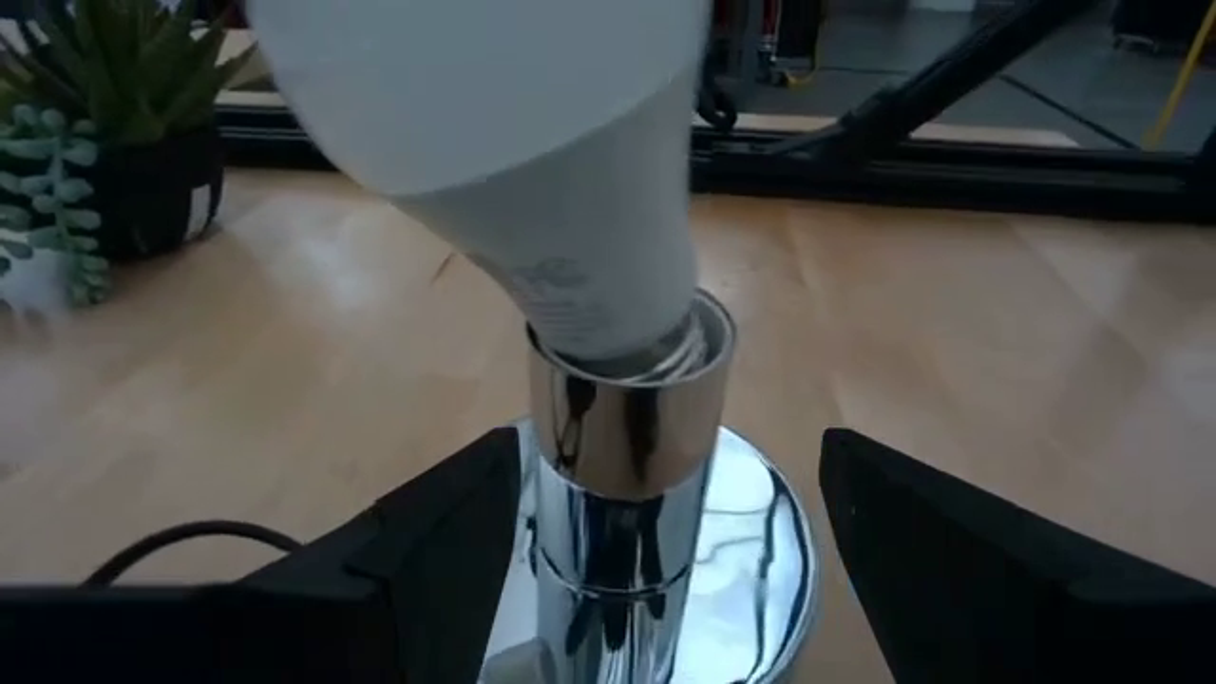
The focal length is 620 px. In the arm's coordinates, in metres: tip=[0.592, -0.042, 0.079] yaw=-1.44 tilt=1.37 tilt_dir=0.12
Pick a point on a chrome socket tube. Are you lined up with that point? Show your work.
Chrome socket tube: pixel (627, 456)
Where the gripper would land if lowered vertically: (669, 453)
Offset right in the image ≈ -0.007 m
Offset up in the image ≈ 0.000 m
Image right, in the arm's axes = (cos(yaw), sin(yaw)) = (cos(-1.44), sin(-1.44)) = (0.130, -0.991)
Image up, in the arm's axes = (-sin(yaw), cos(yaw)) = (0.991, 0.130)
Move = offset right · image right + offset up · image up = -0.007 · (0.130, -0.991) + 0.000 · (0.991, 0.130) = (-0.001, 0.007) m
New position = tip + move = (0.592, -0.042) + (-0.001, 0.007) = (0.591, -0.035) m
Distance to move = √((-0.001)² + 0.007²) = 0.007 m
Lined up (within 0.02 m)? 0.007 < 0.02, so yes
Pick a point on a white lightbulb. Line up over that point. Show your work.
White lightbulb: pixel (515, 133)
Where the gripper would land if lowered vertically: (669, 453)
Offset right in the image ≈ -0.024 m
Offset up in the image ≈ -0.010 m, after correcting for the viewing angle (in raw pixels, the point is above the landing spot)
Image right, in the arm's axes = (cos(yaw), sin(yaw)) = (cos(-1.44), sin(-1.44)) = (0.130, -0.991)
Image up, in the arm's axes = (-sin(yaw), cos(yaw)) = (0.991, 0.130)
Move = offset right · image right + offset up · image up = -0.024 · (0.130, -0.991) + (-0.010) · (0.991, 0.130) = (-0.013, 0.022) m
New position = tip + move = (0.592, -0.042) + (-0.013, 0.022) = (0.579, -0.020) m
Distance to move = √((-0.013)² + 0.022²) = 0.026 m
Already lined up (within 0.02 m)? 0.026 ≥ 0.02, so no
